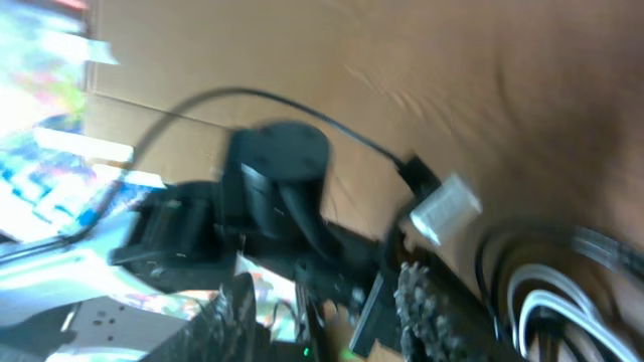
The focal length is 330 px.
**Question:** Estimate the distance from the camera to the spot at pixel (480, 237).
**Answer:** About 28.0 centimeters

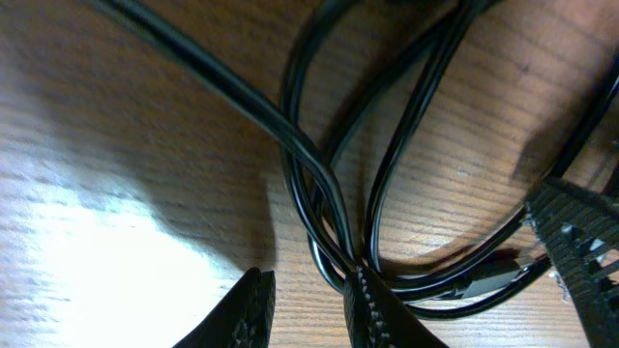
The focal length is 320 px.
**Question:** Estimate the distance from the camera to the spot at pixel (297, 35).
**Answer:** About 6.9 centimeters

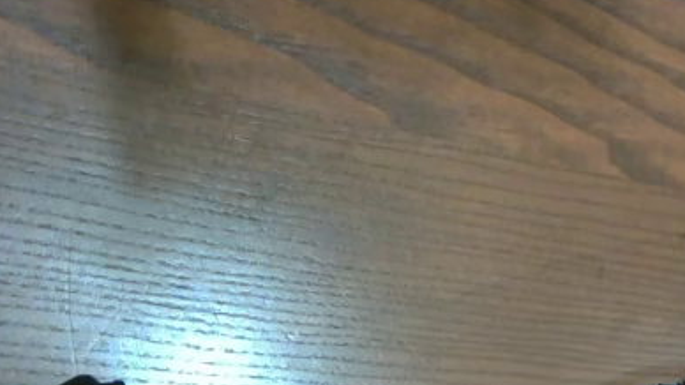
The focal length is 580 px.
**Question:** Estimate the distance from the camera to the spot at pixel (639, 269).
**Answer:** About 21.1 centimeters

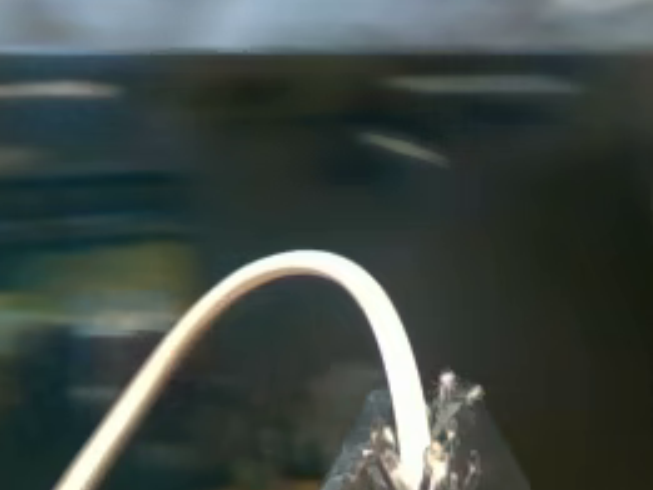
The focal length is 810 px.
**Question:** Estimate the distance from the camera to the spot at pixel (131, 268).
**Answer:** About 284.9 centimeters

